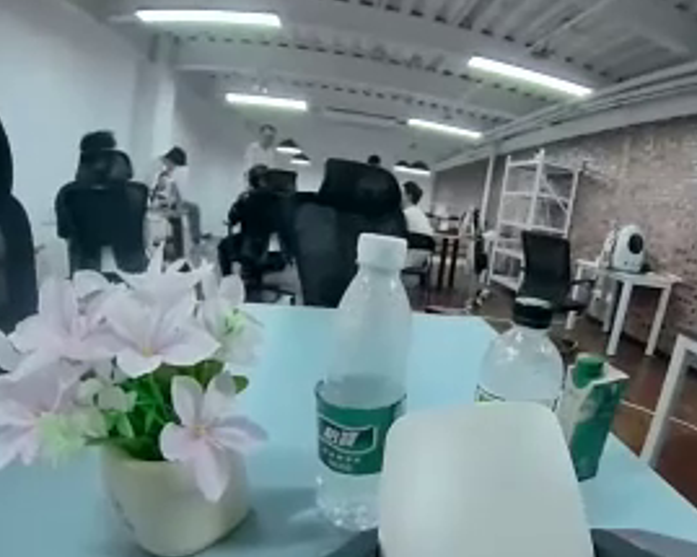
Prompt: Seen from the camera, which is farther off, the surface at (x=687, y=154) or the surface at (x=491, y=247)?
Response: surface at (x=491, y=247)

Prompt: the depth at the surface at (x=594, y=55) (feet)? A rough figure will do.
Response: 11

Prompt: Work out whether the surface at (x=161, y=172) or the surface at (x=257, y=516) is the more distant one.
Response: surface at (x=161, y=172)

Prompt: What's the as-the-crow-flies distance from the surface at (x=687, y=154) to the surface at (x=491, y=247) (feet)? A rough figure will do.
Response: 9

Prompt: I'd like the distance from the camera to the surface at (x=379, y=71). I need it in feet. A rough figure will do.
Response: 16

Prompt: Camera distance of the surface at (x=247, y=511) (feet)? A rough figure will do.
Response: 1

